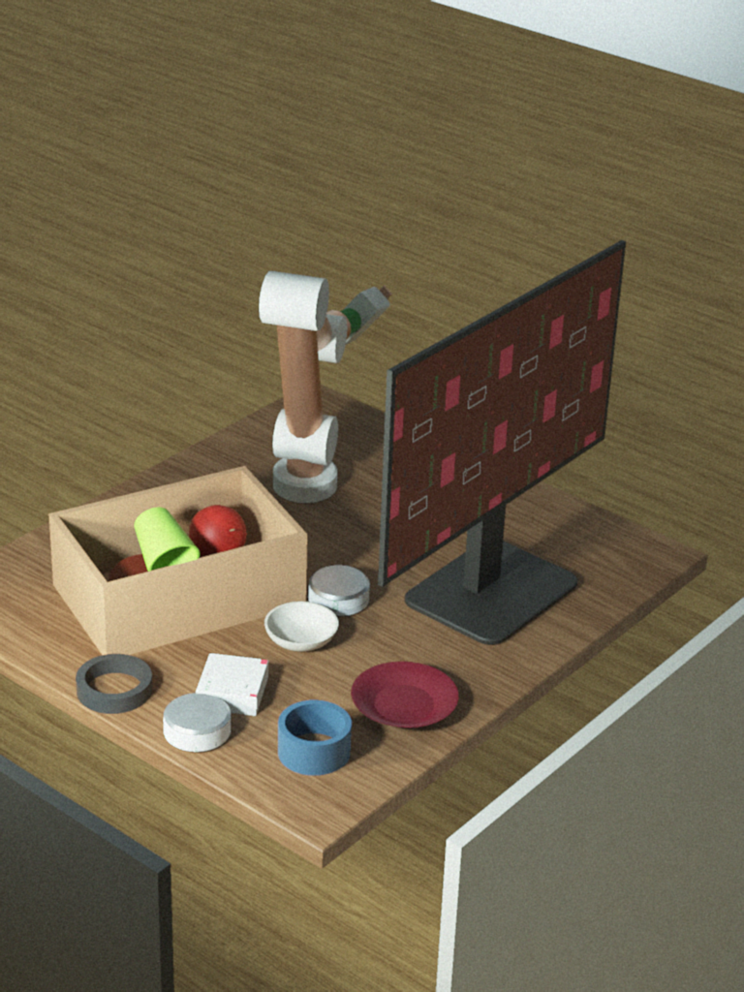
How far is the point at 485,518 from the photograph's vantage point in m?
2.81

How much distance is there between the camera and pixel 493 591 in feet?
9.43

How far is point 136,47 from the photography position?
7348 mm

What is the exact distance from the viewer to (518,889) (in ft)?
7.84

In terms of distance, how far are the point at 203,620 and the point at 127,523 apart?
0.20 meters

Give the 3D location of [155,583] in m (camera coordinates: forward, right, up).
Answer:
(2.696, -0.289, -0.117)

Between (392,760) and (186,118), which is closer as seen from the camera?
(392,760)

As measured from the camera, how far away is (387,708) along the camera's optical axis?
8.686 ft

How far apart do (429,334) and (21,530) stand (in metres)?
1.41

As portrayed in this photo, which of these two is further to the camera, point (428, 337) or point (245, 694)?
point (428, 337)

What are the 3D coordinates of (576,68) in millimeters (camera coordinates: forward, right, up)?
(7320, 742, 1549)

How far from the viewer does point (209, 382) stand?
206.57 inches

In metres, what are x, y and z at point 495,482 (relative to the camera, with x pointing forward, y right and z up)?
(2.770, 0.169, 0.018)

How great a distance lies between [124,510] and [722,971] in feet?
3.80

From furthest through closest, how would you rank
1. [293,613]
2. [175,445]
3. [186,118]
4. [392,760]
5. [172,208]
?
1. [186,118]
2. [172,208]
3. [175,445]
4. [293,613]
5. [392,760]

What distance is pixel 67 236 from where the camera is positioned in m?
5.97

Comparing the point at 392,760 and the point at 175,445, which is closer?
the point at 392,760

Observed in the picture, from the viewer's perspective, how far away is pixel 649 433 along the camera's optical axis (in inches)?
200.65

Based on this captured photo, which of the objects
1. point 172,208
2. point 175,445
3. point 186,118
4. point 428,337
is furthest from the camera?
point 186,118

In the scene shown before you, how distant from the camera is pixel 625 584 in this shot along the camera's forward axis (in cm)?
291.7

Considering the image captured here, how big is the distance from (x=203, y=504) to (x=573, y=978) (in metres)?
0.85

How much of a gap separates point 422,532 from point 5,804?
2.237 ft

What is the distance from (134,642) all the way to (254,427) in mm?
630
